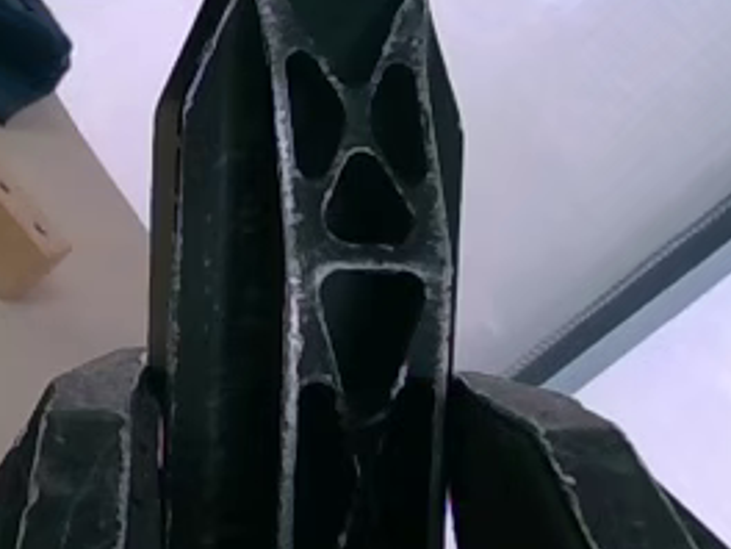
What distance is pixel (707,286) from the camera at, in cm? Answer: 82.5 centimeters, roughly.
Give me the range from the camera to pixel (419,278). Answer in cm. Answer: Somewhere near 9.4 centimeters.
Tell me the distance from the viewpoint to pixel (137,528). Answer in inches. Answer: It's roughly 2.8 inches from the lens.
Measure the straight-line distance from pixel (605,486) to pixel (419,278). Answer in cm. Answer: roughly 2.5 centimeters
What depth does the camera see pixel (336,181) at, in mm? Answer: It's roughly 92 millimeters from the lens.
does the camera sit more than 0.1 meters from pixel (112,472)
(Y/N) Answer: N
